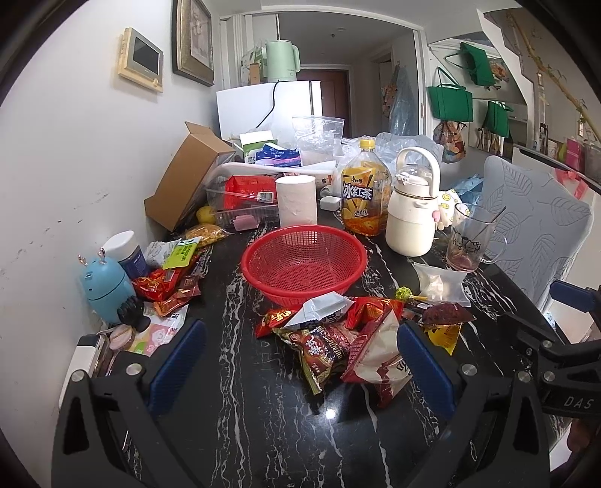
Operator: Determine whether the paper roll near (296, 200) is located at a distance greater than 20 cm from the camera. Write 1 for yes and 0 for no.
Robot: 1
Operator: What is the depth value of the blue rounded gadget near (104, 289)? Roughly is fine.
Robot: around 24 cm
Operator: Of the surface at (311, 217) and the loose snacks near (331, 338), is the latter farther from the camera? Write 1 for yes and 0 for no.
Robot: 0
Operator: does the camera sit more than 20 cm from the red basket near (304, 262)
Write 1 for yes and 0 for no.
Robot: 1
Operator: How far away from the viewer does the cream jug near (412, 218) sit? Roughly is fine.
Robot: around 35 cm
